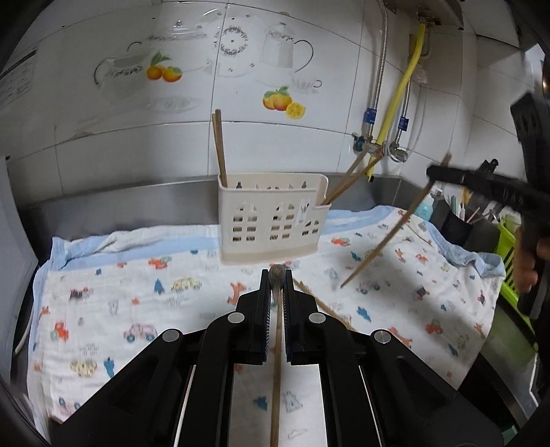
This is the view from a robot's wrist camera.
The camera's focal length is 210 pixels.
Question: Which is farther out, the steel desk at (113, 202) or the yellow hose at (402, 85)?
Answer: the yellow hose

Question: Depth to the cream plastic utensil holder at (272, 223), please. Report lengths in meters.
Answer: It's 0.338 m away.

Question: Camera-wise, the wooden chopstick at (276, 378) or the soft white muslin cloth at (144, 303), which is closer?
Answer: The wooden chopstick is closer.

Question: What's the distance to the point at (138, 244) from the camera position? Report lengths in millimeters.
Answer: It's roughly 338 mm from the lens.

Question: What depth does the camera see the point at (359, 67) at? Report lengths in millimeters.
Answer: The camera is 397 mm from the point at (359, 67).

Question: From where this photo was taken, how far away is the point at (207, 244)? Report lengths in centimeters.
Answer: It's about 39.3 cm away.

